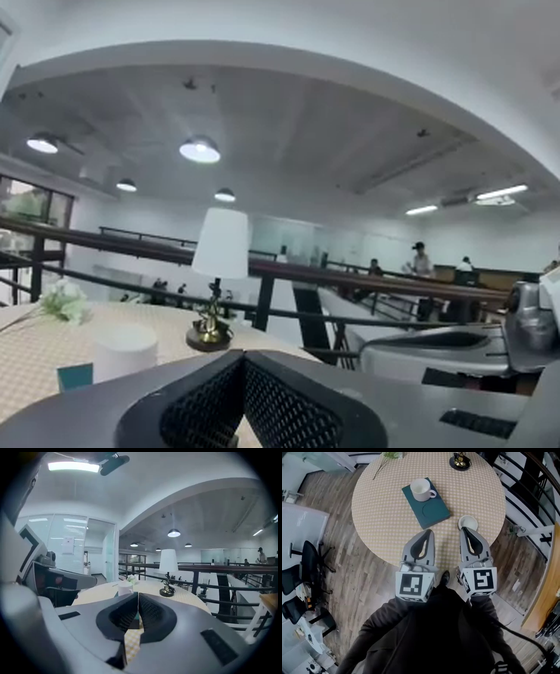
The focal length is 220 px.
The z-distance from the camera to the table lamp at <221, 252> is 0.52 m.
The z-distance from the camera to the surface at <307, 242> is 6.20 m.
The z-distance from the camera to the surface at <102, 139> is 3.65 m.
